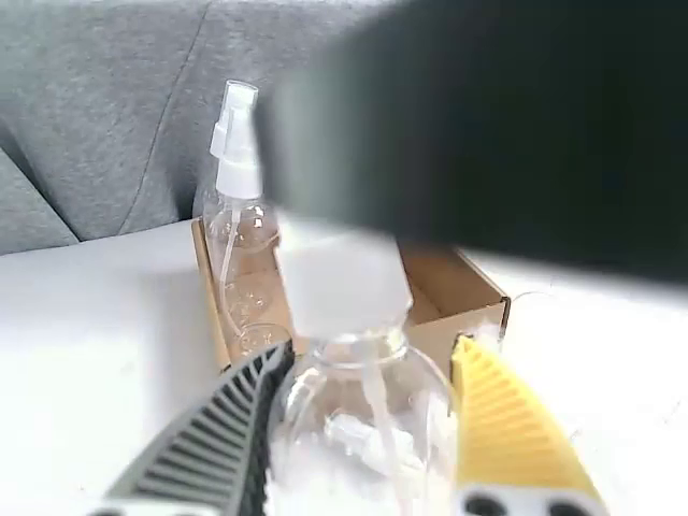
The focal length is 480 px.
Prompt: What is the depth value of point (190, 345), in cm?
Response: About 30.2 centimetres

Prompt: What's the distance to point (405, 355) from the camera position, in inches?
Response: About 4.1 inches

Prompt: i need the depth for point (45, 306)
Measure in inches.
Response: About 13.2 inches

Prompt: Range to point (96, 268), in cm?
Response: About 37.8 centimetres

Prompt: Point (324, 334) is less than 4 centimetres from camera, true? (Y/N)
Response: N

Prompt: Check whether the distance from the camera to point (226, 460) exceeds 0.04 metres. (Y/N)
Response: Y

